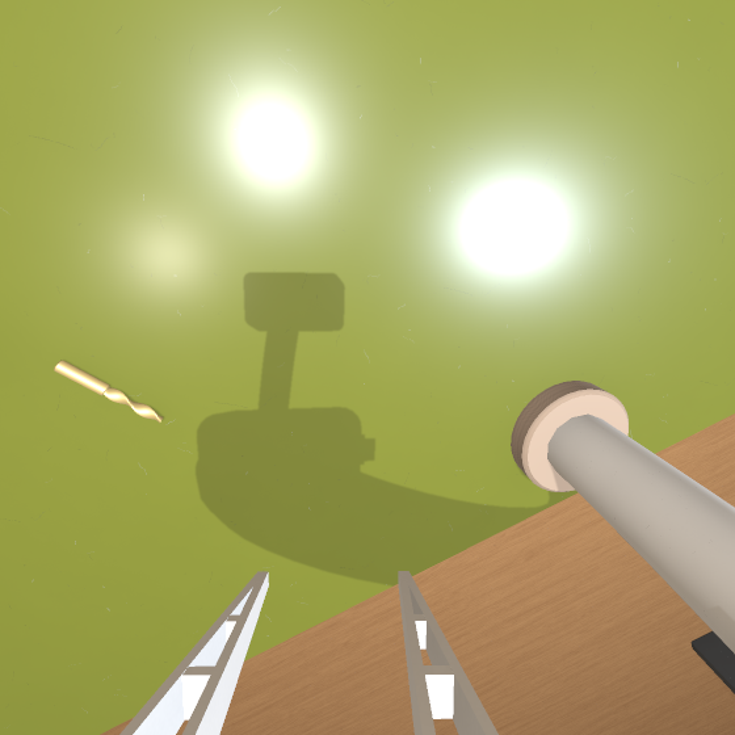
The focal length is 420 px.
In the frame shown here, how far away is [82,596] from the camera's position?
31.3 centimetres

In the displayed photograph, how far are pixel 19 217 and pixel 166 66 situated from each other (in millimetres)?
111

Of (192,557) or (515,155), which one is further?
(192,557)

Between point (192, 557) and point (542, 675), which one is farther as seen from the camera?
point (542, 675)

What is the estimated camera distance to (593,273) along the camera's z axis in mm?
298

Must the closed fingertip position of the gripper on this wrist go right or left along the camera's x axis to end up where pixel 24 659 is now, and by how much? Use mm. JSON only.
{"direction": "left", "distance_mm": 252}

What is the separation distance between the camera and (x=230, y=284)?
25.6 cm

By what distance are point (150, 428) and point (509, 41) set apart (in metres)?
0.318

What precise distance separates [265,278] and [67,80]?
13.2 cm

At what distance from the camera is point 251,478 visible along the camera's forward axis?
0.305 metres

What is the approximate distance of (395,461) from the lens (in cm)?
32.2

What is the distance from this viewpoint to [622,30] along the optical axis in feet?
0.810

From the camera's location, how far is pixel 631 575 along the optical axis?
1698 mm

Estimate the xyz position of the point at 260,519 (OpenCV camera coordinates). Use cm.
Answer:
(-8.0, 11.4, 31.8)

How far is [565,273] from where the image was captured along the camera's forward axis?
11.56 inches

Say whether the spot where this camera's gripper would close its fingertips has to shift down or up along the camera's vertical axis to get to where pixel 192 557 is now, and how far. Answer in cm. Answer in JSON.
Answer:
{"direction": "down", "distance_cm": 7.9}

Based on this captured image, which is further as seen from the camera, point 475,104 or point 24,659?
point 24,659

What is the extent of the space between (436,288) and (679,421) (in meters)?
0.254

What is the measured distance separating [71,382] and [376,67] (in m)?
0.255

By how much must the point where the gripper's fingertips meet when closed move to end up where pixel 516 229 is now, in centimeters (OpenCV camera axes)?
(10.8, -15.4, 14.8)

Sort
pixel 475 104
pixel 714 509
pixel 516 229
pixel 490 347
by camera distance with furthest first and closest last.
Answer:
pixel 490 347, pixel 516 229, pixel 475 104, pixel 714 509

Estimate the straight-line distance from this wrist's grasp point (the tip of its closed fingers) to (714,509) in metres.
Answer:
0.199

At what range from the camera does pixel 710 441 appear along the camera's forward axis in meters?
1.519

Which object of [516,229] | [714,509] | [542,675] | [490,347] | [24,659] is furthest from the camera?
[542,675]

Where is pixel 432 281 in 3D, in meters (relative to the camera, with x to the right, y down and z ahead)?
(0.043, -0.057, 0.278)

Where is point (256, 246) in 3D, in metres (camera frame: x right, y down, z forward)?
(-0.066, -0.072, 0.251)

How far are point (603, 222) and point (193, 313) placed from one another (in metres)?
0.274
